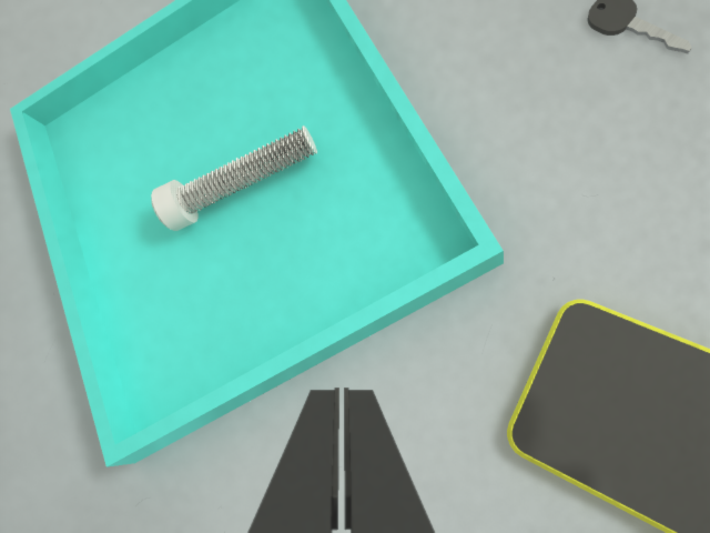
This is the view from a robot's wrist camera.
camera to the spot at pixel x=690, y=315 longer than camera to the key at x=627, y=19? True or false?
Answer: False.
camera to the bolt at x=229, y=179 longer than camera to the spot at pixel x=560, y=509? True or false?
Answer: True.
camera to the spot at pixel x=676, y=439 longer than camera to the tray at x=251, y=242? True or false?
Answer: False.
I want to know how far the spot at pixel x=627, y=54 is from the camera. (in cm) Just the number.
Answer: 26.0
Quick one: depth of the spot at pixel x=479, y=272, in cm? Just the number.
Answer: 24.6
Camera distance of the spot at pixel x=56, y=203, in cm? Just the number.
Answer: 31.5
